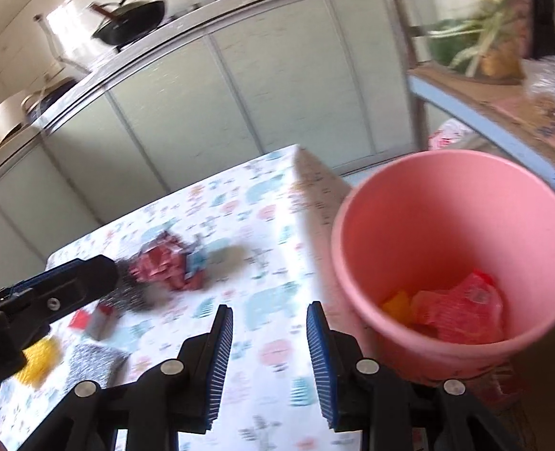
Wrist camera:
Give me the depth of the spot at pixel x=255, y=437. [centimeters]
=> 14.9 cm.
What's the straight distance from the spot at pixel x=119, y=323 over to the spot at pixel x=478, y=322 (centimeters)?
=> 41.0 cm.
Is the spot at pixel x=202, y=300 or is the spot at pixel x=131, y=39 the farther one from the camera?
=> The spot at pixel x=131, y=39.
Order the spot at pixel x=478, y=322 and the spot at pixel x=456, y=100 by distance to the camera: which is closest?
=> The spot at pixel x=478, y=322.
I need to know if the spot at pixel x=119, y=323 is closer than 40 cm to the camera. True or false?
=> True.
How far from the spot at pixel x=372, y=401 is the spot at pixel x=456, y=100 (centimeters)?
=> 41.1 cm.
